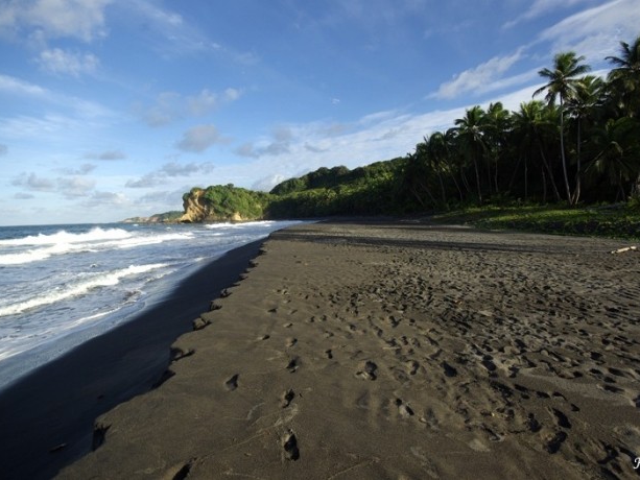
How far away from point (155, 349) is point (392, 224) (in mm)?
33516

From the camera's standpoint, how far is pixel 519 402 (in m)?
3.33

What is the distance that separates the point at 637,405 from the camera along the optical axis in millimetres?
3168

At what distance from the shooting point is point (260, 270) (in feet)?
35.4

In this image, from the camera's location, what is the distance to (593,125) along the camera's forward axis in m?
32.2

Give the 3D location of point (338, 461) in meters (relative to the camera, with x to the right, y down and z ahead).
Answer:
(0.14, 1.66, 2.60)

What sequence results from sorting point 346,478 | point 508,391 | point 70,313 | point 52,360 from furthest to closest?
point 70,313 > point 52,360 > point 508,391 > point 346,478

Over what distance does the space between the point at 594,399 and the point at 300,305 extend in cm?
478

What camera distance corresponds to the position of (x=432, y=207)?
53.8 m

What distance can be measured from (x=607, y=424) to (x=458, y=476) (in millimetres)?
1569

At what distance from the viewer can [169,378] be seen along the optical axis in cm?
398

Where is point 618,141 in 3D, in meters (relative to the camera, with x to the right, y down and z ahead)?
(23.59, -7.78, 26.99)

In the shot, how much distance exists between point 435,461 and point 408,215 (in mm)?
55599

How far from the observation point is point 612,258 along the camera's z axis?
11008mm

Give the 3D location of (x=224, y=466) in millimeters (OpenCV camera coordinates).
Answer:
(-695, 1666, 2581)

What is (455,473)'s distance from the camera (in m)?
2.47

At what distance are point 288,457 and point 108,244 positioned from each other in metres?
34.6

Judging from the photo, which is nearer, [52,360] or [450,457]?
[450,457]

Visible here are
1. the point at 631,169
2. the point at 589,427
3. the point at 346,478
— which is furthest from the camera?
the point at 631,169

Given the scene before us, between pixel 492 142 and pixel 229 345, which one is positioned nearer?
pixel 229 345

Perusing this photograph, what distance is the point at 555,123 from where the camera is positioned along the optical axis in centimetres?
3572

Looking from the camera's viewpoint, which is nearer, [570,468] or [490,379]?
[570,468]

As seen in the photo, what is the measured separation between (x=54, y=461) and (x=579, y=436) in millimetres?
4543
